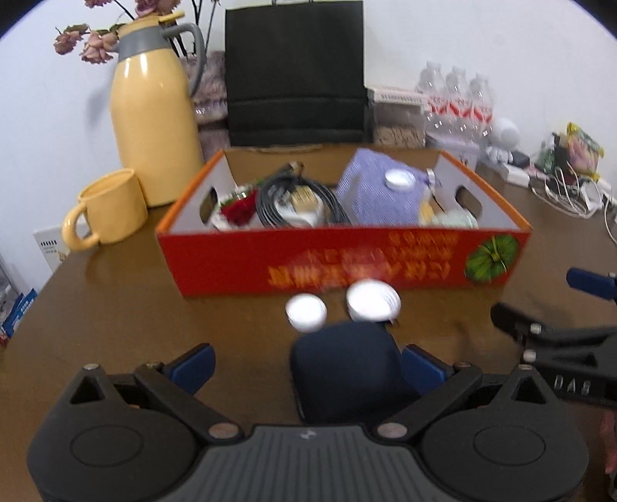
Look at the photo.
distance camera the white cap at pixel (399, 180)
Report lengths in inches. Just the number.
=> 10.8
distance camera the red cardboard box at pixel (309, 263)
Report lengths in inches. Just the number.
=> 8.8
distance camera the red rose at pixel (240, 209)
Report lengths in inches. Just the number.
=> 11.5
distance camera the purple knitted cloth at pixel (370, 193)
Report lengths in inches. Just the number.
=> 11.3
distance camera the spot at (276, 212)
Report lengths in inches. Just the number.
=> 10.4
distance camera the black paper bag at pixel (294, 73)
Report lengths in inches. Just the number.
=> 16.7
